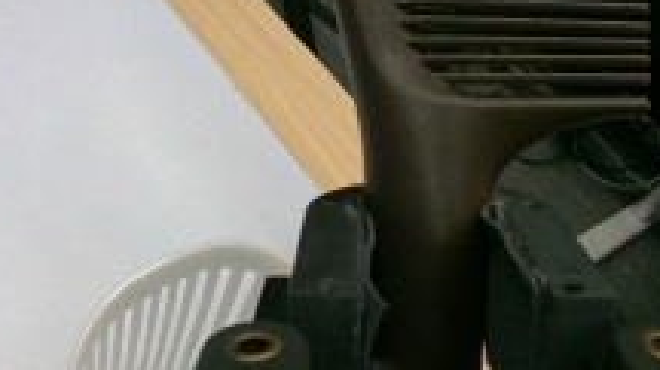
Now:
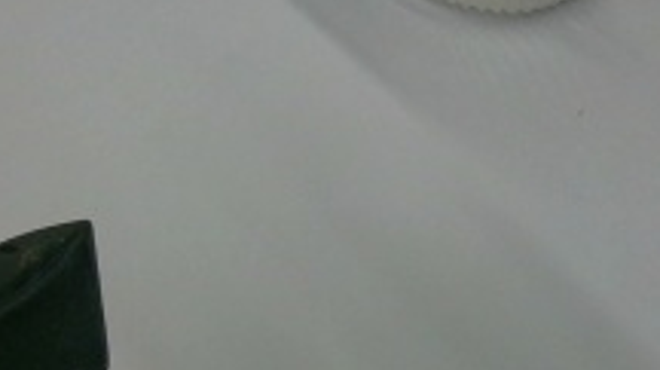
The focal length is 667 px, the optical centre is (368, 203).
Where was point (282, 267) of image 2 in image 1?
out of view
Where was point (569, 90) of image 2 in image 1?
out of view
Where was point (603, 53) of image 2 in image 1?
out of view
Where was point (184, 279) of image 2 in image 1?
out of view
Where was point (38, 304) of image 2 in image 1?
on the gripper
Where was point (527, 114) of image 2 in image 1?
out of view
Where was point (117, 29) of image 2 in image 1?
out of view
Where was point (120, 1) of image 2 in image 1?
out of view
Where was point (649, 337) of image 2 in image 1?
out of view
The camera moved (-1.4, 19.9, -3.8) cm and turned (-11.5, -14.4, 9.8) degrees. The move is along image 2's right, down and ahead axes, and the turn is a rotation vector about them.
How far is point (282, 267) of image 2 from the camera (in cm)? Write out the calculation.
In image 1: out of view, so can't triangulate
Estimated depth: about 21.4 cm
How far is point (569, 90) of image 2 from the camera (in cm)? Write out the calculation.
In image 1: out of view, so can't triangulate
Estimated depth: about 26.2 cm
